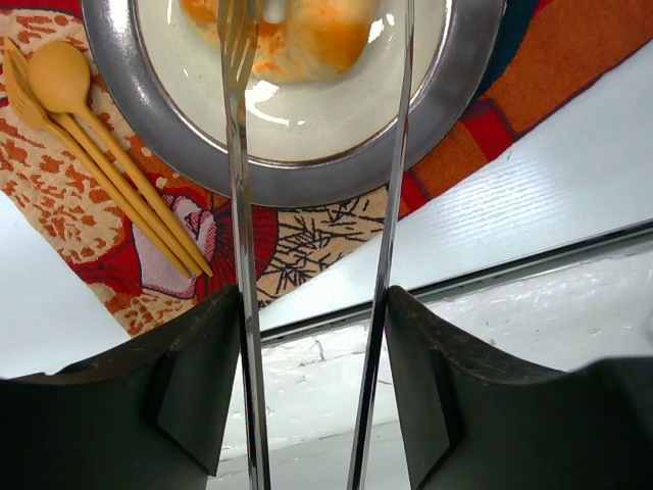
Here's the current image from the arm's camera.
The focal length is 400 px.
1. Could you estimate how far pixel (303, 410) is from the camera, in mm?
approx. 311 mm
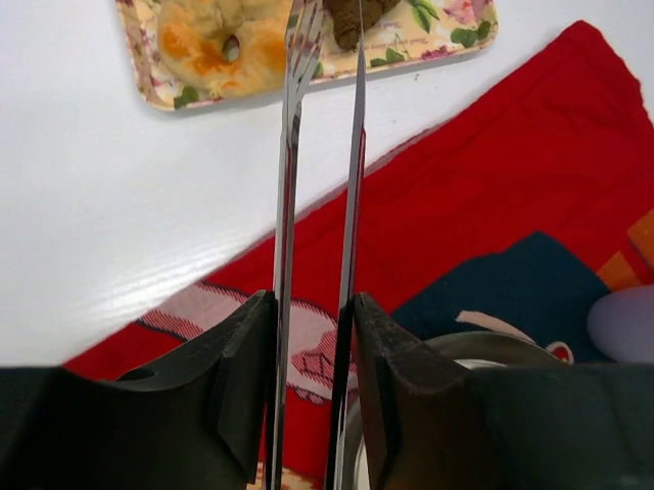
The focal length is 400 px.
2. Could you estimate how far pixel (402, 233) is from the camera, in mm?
approx. 315 mm
